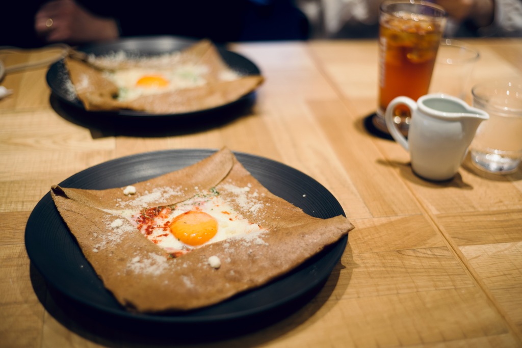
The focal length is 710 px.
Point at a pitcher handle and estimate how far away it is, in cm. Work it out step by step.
Pixel: (392, 124)
Edge pixels: (397, 142), (400, 96)
Size in the image = √((400 − 397)² + (142 − 96)²) = 46 px
True size ≈ 4.6 cm
Depth = focal length × true size ÷ size in the image = 710 × 4.6 ÷ 46 = 71.0 cm
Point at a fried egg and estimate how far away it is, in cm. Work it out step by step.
Pixel: (192, 223)
Edge pixels: (137, 226), (264, 229)
Size in the image = √((264 − 137)² + (229 − 226)²) = 127 px
True size ≈ 10.7 cm
Depth = focal length × true size ÷ size in the image = 710 × 10.7 ÷ 127 = 59.8 cm
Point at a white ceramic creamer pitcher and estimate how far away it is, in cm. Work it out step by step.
Pixel: (436, 133)
Edge pixels: (431, 95), (442, 179)
Size in the image = √((442 − 431)² + (179 − 95)²) = 85 px
True size ≈ 8.2 cm
Depth = focal length × true size ÷ size in the image = 710 × 8.2 ÷ 85 = 68.5 cm
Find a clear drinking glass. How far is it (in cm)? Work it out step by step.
Pixel: (453, 69)
Edge pixels: (448, 94), (460, 41)
Size in the image = √((460 − 448)² + (94 − 41)²) = 54 px
True size ≈ 6.3 cm
Depth = focal length × true size ÷ size in the image = 710 × 6.3 ÷ 54 = 82.8 cm
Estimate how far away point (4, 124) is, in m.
0.78
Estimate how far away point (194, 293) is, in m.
0.51
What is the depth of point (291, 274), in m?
0.54
